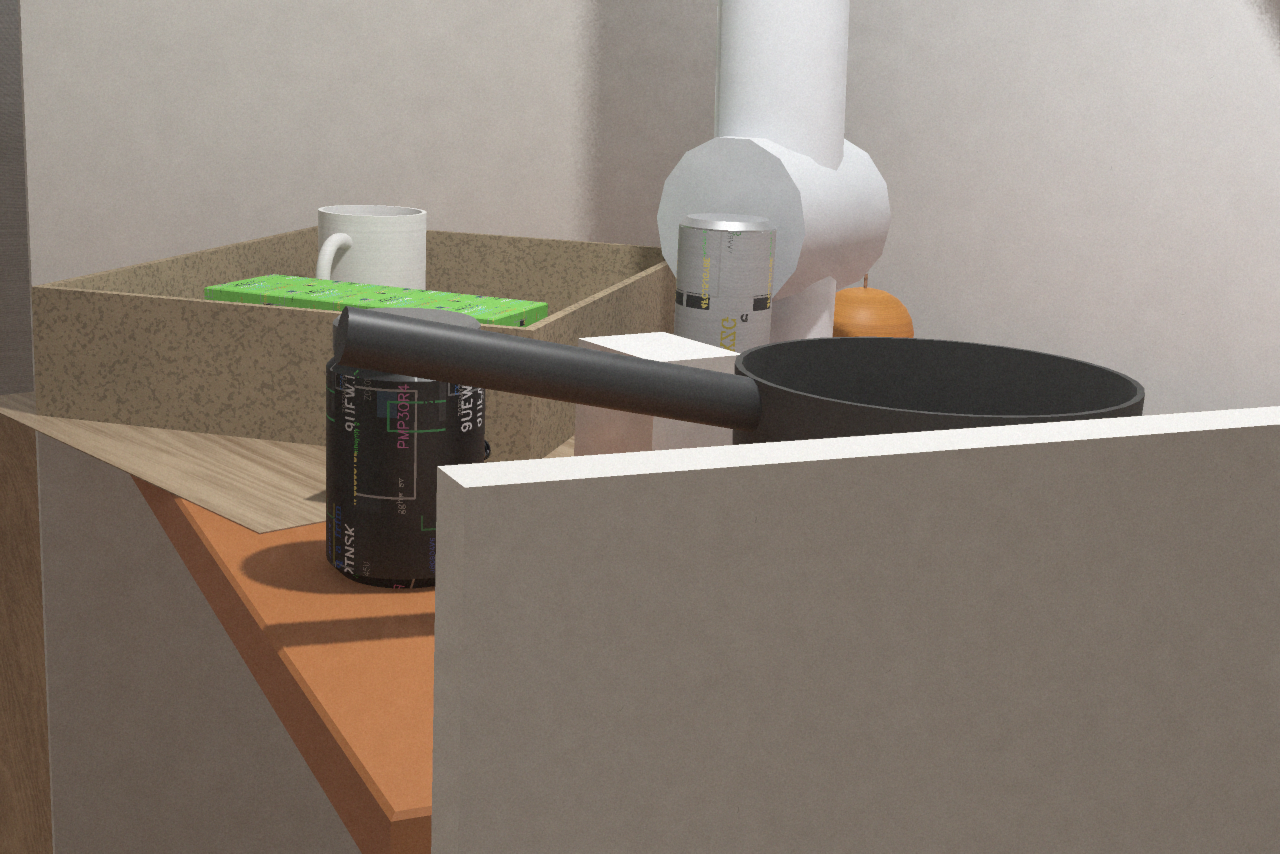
the jar at pixel (393, 463) distance from viewpoint:
0.66 meters.
farther from viewpoint pixel (513, 836) vs pixel (443, 0):
Pixel (443, 0).
pixel (526, 296) camera range:
1.28 meters.
pixel (880, 3) observed depth:
1.48 meters.
line length pixel (526, 296) to pixel (880, 3):
0.46 meters.
